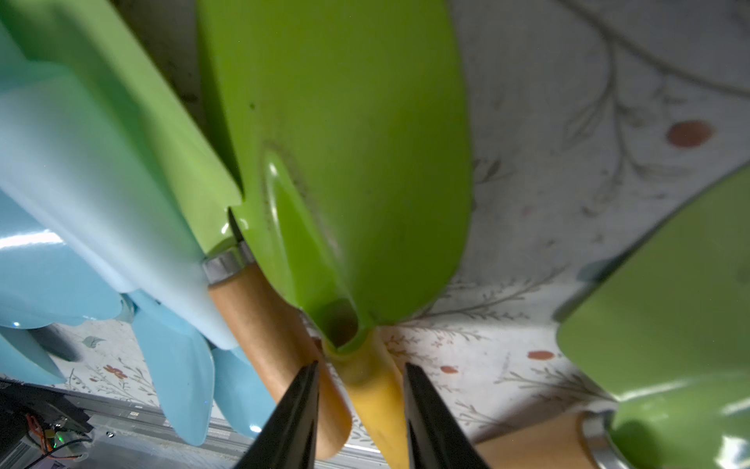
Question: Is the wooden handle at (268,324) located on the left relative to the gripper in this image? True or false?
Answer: true

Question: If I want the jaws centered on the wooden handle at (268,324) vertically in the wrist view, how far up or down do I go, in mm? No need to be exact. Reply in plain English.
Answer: In the end effector frame, the vertical misalignment between the approach axis and the wooden handle at (268,324) is 25mm up.

